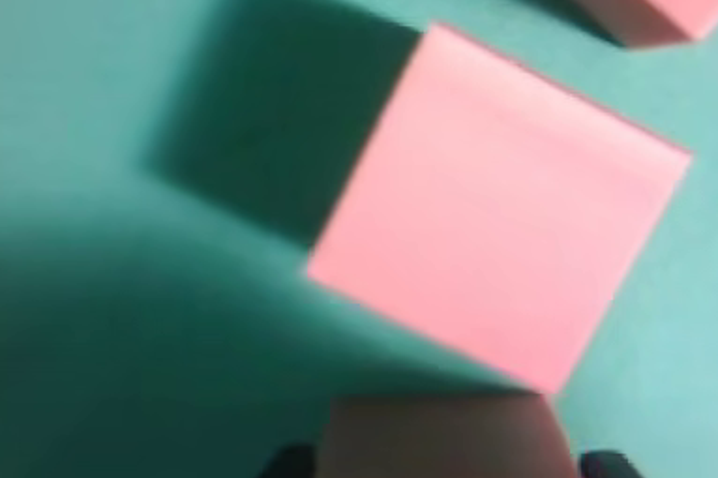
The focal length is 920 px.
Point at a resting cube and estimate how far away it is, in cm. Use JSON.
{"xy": [501, 203], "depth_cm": 9.5}
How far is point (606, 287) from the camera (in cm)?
9.7
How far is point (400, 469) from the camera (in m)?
0.104
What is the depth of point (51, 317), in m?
0.123
